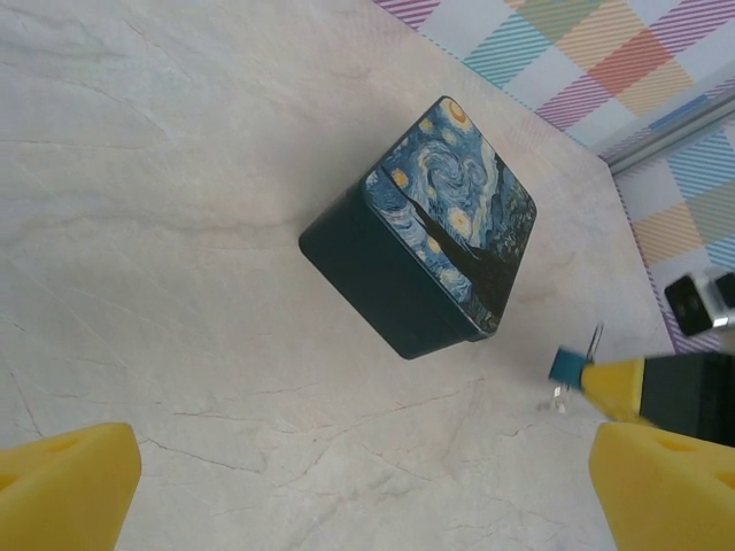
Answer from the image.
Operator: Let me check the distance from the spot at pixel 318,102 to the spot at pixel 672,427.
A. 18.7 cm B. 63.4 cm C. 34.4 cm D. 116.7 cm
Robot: C
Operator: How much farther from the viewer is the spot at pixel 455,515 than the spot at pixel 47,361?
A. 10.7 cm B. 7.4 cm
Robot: A
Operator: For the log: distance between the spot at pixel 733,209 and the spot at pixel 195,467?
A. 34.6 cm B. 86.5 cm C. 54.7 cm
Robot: B
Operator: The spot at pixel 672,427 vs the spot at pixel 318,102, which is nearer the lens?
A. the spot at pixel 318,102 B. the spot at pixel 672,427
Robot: B
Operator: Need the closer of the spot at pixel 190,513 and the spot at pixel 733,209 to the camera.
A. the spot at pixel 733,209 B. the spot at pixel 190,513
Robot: B
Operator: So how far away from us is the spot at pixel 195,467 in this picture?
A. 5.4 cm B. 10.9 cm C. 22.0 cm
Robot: C
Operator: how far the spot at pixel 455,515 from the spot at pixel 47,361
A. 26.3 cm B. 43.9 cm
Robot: A
